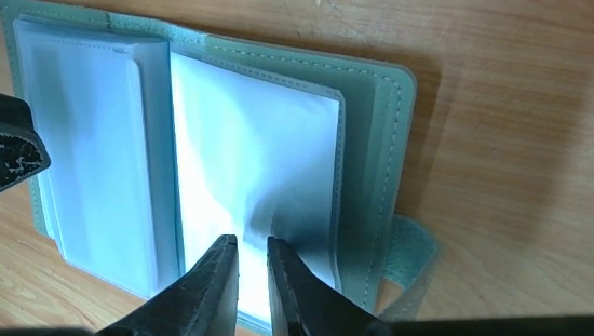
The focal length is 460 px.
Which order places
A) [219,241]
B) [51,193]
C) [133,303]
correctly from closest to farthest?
[219,241] → [51,193] → [133,303]

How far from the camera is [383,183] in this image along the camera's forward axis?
0.124m

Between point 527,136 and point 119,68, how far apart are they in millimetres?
113

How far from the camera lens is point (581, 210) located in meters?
0.110

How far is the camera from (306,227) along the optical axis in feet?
0.446

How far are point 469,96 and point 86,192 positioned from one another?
0.132m

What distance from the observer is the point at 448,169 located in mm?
120

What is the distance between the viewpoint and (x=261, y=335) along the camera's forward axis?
0.172 meters

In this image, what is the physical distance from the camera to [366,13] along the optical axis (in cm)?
11.7

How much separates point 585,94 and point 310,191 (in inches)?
2.65

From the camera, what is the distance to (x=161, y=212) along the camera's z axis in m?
0.158

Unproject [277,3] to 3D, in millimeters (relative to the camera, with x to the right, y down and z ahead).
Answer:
(-6, -44, 126)

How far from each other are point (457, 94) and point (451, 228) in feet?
0.116

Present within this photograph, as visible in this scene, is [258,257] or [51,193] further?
[51,193]

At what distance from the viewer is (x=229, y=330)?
12.0cm

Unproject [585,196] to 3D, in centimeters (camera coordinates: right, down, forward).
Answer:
(6.5, 0.6, 10.9)

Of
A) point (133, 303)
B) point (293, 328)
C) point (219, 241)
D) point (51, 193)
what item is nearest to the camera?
point (293, 328)

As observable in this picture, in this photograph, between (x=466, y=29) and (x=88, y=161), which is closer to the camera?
(x=466, y=29)

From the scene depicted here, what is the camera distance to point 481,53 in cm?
10.9

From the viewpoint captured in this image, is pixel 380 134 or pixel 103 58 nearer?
pixel 380 134

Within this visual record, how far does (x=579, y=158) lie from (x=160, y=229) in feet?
0.409

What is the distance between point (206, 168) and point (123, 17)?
5.6 cm

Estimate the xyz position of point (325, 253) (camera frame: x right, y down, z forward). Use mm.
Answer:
(8, 25, 135)
